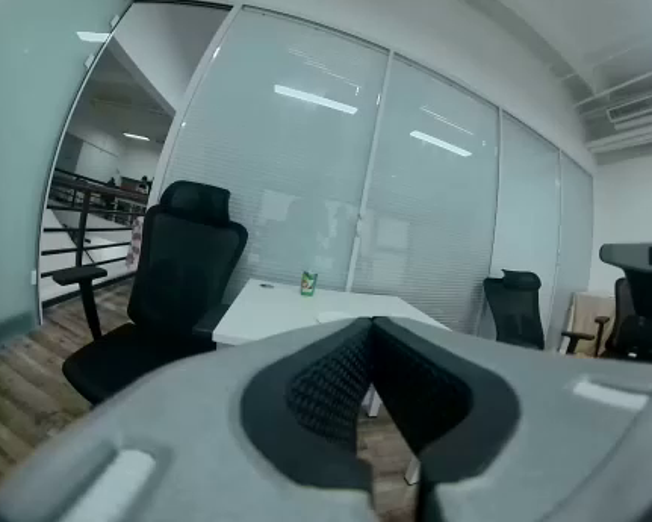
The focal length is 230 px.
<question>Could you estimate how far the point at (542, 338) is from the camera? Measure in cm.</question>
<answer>121.1 cm</answer>
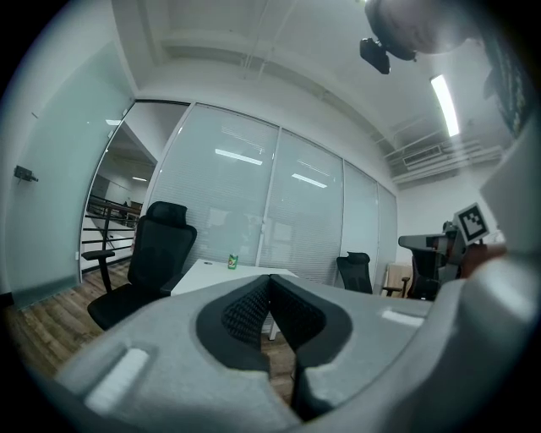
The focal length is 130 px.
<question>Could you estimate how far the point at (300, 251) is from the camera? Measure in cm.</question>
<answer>132.0 cm</answer>
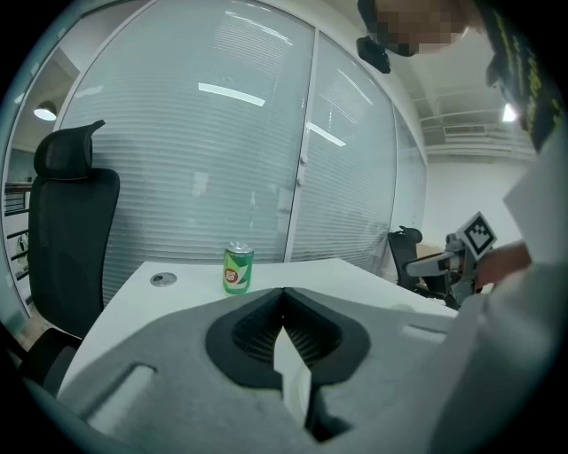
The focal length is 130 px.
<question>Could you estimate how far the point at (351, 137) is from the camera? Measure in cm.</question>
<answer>64.9 cm</answer>
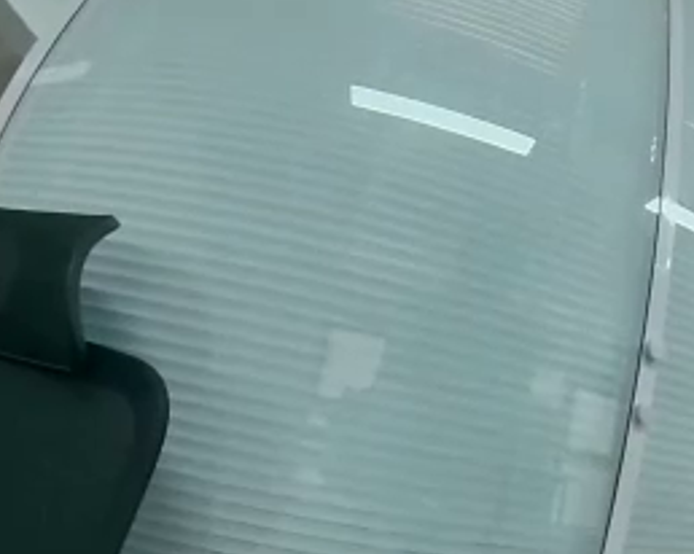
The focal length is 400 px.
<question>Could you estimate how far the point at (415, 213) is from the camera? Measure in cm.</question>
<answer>56.1 cm</answer>
